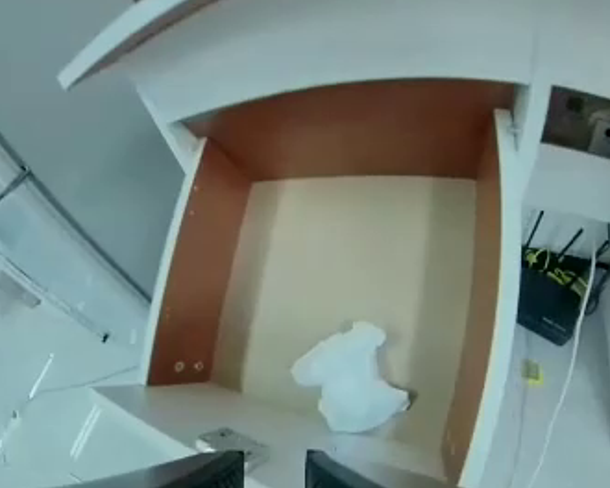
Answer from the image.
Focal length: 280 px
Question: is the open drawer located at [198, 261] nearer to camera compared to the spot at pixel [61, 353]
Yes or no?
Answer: Yes

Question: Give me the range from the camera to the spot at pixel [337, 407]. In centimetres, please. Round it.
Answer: 23 centimetres

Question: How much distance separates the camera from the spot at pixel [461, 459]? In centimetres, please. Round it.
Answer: 13 centimetres

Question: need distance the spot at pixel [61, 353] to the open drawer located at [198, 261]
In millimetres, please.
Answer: 1237 millimetres

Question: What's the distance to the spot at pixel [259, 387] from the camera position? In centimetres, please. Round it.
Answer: 28 centimetres

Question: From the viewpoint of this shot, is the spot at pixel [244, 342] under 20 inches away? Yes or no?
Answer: Yes

